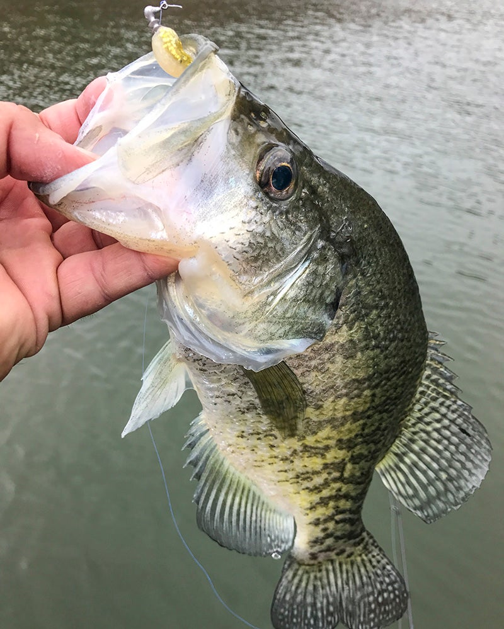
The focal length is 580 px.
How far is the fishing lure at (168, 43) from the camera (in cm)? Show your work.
Edges: (160, 1), (178, 77)
Physical size ≈ 2.4 cm
Size in pixels = sqrt((178 - 160)^2 + (77 - 1)^2) = 78 px
Depth = focal length * physical size / size in pixels = 580 * 2.4 / 78 = 17.8 cm
